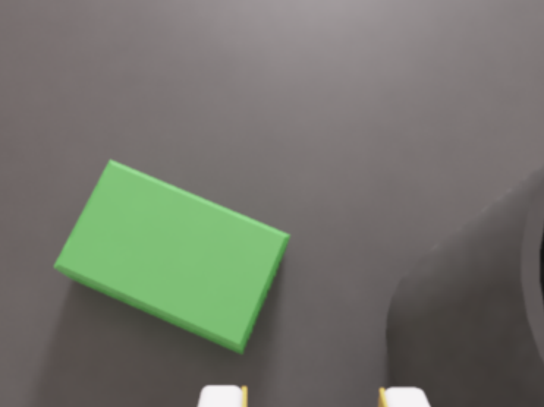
Query: checking depth order, the spot at pixel (524, 111) or the block at (173, 255) nearer the camera?
Result: The block at (173, 255), by the look of it.
Query: Depth difference? the spot at pixel (273, 213) vs. the spot at pixel (113, 268).
Result: Just about 1.2 inches.
Query: Say which is nearer to the lens: the spot at pixel (54, 334) or the spot at pixel (511, 3).
Result: The spot at pixel (54, 334), I think.
Query: For the log: distance between the spot at pixel (511, 3) and the block at (173, 255)?
Result: It's about 6.3 inches.
